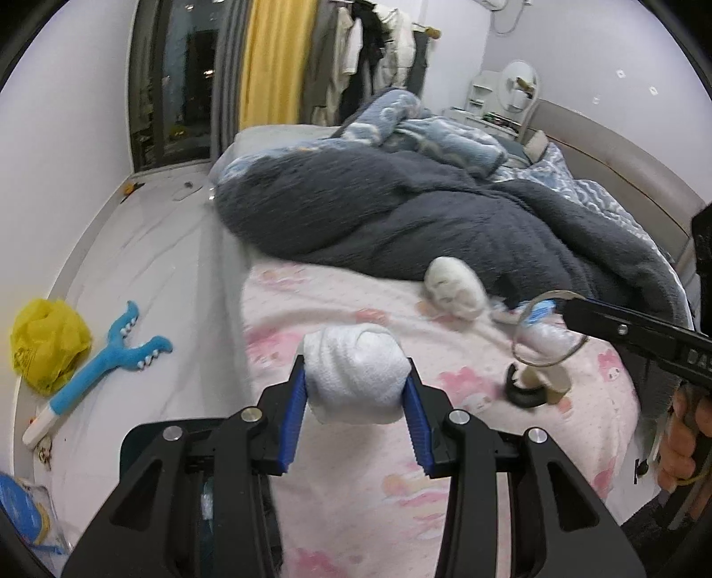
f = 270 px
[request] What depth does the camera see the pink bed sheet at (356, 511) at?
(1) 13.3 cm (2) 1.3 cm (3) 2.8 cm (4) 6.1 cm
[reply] (1) 13.3 cm
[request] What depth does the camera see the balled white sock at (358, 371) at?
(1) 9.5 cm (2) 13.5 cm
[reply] (1) 9.5 cm
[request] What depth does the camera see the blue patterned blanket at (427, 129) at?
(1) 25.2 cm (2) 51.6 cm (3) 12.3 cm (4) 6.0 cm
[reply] (2) 51.6 cm
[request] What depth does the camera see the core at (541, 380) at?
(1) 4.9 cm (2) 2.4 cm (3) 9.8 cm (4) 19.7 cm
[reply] (4) 19.7 cm
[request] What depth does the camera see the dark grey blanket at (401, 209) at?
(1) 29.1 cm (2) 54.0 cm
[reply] (1) 29.1 cm
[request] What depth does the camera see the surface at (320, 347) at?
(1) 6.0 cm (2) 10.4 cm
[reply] (2) 10.4 cm
